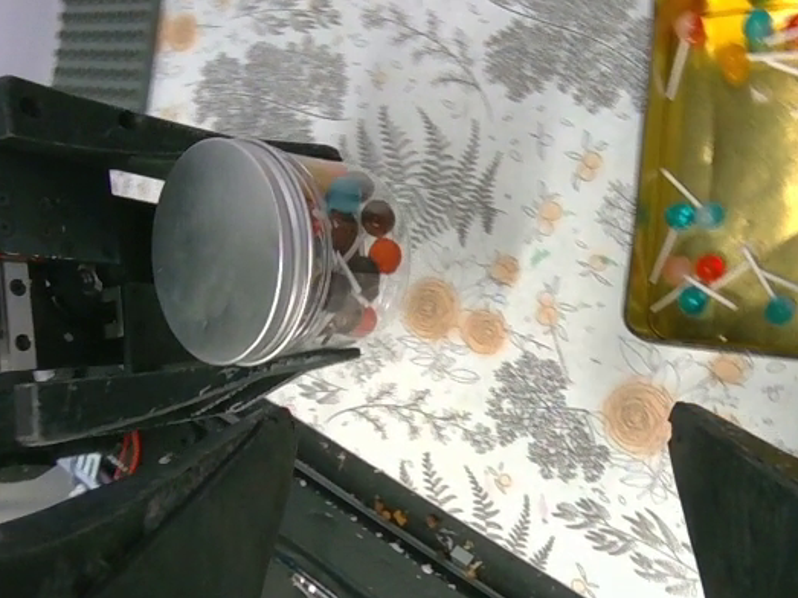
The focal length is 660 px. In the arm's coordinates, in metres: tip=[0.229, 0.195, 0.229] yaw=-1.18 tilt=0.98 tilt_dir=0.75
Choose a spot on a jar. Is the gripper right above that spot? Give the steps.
Jar: pixel (276, 246)
Spot straight below the gripper: (684, 377)
Gap right in the picture ≈ -0.090 m
Gap up in the picture ≈ 0.049 m
Picture right, in the arm's axes = (cos(yaw), sin(yaw)) = (cos(-1.18), sin(-1.18)) = (0.381, -0.925)
Picture up, in the arm's axes = (-sin(yaw), cos(yaw)) = (0.925, 0.381)
Move = gap right * picture right + gap up * picture up = -0.090 * (0.381, -0.925) + 0.049 * (0.925, 0.381) = (0.011, 0.102) m
Target = tip + move = (0.229, 0.195) + (0.011, 0.102) = (0.240, 0.297) m
Length of the move = sqrt(0.011^2 + 0.102^2) = 0.103 m
Lined up (within 0.02 m)? 0.103 >= 0.02, so no
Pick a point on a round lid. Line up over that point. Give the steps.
Round lid: pixel (223, 249)
Spot straight below the gripper: (684, 377)
Gap right in the picture ≈ -0.120 m
Gap up in the picture ≈ 0.050 m
Picture right, in the arm's axes = (cos(yaw), sin(yaw)) = (cos(-1.18), sin(-1.18)) = (0.381, -0.925)
Picture up, in the arm's axes = (-sin(yaw), cos(yaw)) = (0.925, 0.381)
Move = gap right * picture right + gap up * picture up = -0.120 * (0.381, -0.925) + 0.050 * (0.925, 0.381) = (0.001, 0.130) m
Target = tip + move = (0.229, 0.195) + (0.001, 0.130) = (0.230, 0.325) m
Length of the move = sqrt(0.001^2 + 0.130^2) = 0.130 m
Lined up before the move (within 0.02 m)? 0.130 >= 0.02, so no
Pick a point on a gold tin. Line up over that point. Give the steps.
Gold tin: pixel (754, 157)
Spot straight below the gripper: (684, 377)
Gap right in the picture ≈ 0.037 m
Gap up in the picture ≈ 0.110 m
Picture right, in the arm's axes = (cos(yaw), sin(yaw)) = (cos(-1.18), sin(-1.18)) = (0.381, -0.925)
Picture up, in the arm's axes = (-sin(yaw), cos(yaw)) = (0.925, 0.381)
Move = gap right * picture right + gap up * picture up = 0.037 * (0.381, -0.925) + 0.110 * (0.925, 0.381) = (0.116, 0.008) m
Target = tip + move = (0.229, 0.195) + (0.116, 0.008) = (0.345, 0.203) m
Length of the move = sqrt(0.116^2 + 0.008^2) = 0.116 m
Lined up before the move (within 0.02 m)? 0.116 >= 0.02, so no
